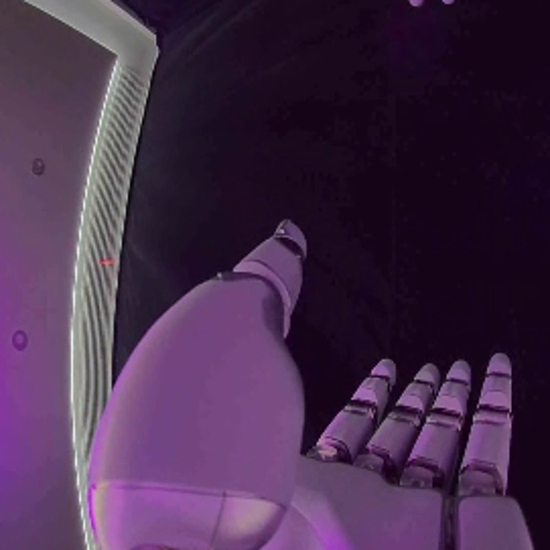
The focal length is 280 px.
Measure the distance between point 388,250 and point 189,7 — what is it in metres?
1.311

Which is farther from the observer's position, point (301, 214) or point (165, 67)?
point (165, 67)

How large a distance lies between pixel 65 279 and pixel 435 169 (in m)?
1.291

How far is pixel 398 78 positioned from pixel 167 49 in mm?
1215

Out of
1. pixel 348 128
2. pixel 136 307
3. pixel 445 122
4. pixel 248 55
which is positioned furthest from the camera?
pixel 136 307

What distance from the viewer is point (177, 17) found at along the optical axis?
1.122 m

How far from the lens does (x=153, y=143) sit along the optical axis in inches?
42.27

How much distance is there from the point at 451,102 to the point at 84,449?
151.5cm

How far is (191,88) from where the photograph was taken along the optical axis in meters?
0.931

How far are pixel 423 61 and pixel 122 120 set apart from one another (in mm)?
1293

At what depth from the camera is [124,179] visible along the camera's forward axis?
1.173 m

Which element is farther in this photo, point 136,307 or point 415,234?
point 136,307

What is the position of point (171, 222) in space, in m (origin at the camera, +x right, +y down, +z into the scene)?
(-0.343, -0.142, 0.883)

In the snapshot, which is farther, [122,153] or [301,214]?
[122,153]

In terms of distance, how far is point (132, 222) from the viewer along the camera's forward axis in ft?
3.599

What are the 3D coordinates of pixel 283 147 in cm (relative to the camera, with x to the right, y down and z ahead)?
(1.7, -23.7, 61.7)

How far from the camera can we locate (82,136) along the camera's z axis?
1047 millimetres

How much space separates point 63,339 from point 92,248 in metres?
0.333

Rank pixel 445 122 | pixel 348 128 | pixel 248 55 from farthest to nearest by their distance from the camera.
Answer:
pixel 248 55 > pixel 348 128 > pixel 445 122

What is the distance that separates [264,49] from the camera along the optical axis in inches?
27.75

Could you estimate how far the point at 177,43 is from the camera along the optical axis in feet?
3.633

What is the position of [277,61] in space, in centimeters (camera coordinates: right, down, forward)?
(-0.2, -45.8, 66.6)

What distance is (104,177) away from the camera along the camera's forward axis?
43.78 inches
